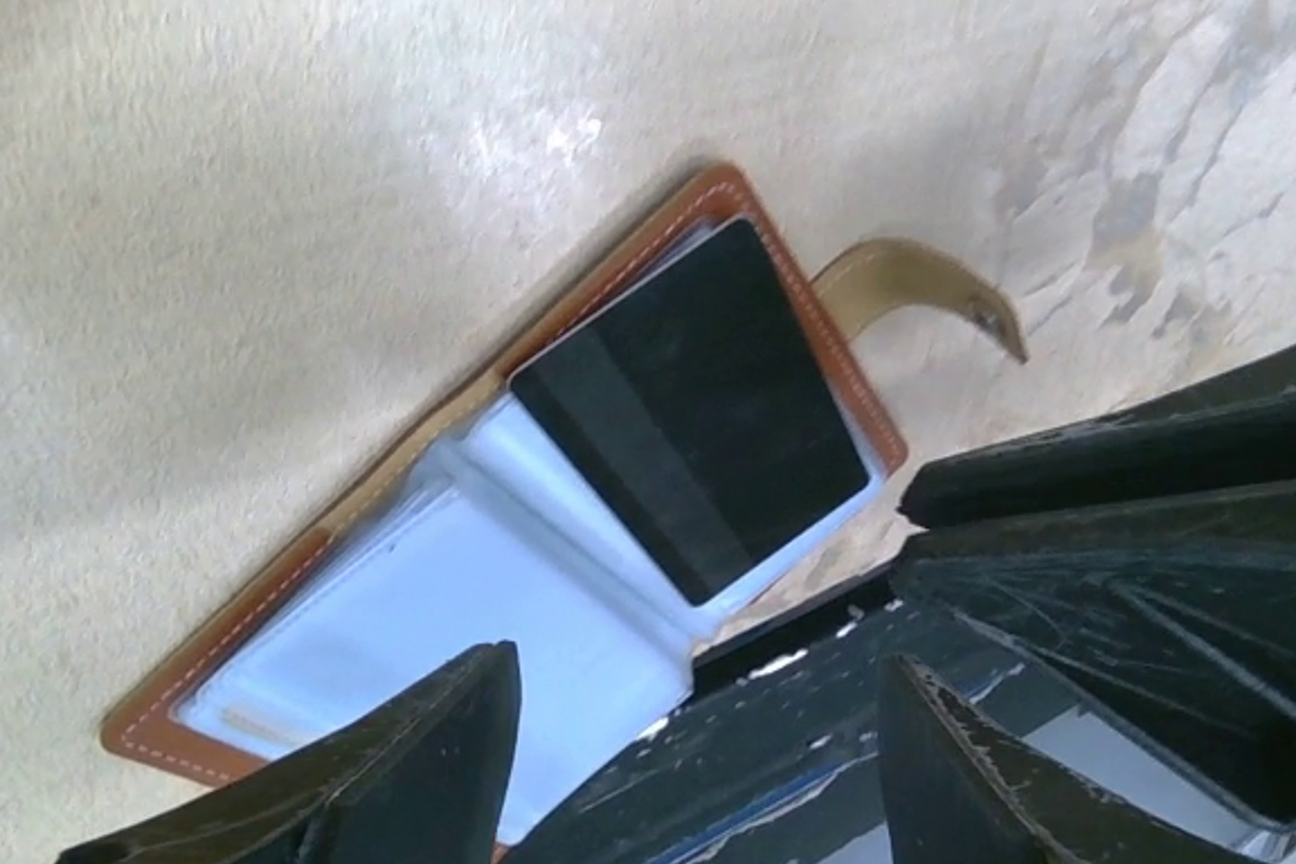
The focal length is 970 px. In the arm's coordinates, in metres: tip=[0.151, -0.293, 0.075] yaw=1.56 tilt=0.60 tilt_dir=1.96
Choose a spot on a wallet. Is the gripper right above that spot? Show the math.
Wallet: at (561, 487)
Where the gripper would land: (541, 482)
Error right in the image ≈ 0.004 m
Error up in the image ≈ -0.002 m
Image right, in the arm's axes = (cos(yaw), sin(yaw)) = (cos(1.56), sin(1.56)) = (0.011, 1.000)
Image up, in the arm's axes = (-sin(yaw), cos(yaw)) = (-1.000, 0.011)
Move = error right × image right + error up × image up = 0.004 × (0.011, 1.000) + (-0.002) × (-1.000, 0.011) = (0.002, 0.004) m
New position = tip + move = (0.151, -0.293) + (0.002, 0.004) = (0.153, -0.289) m
Length of the move = √(0.002² + 0.004²) = 0.004 m
Lined up (within 0.02 m)? 0.004 < 0.02, so yes
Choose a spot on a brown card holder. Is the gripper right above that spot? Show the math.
Brown card holder: at (887, 275)
Where the gripper would land: (541, 482)
Error right in the image ≈ 0.088 m
Error up in the image ≈ 0.023 m
Image right, in the arm's axes = (cos(yaw), sin(yaw)) = (cos(1.56), sin(1.56)) = (0.011, 1.000)
Image up, in the arm's axes = (-sin(yaw), cos(yaw)) = (-1.000, 0.011)
Move = error right × image right + error up × image up = 0.088 × (0.011, 1.000) + 0.023 × (-1.000, 0.011) = (-0.022, 0.088) m
New position = tip + move = (0.151, -0.293) + (-0.022, 0.088) = (0.129, -0.205) m
Length of the move = √((-0.022)² + 0.088²) = 0.091 m
Lined up (within 0.02 m)? 0.091 ≥ 0.02, so no
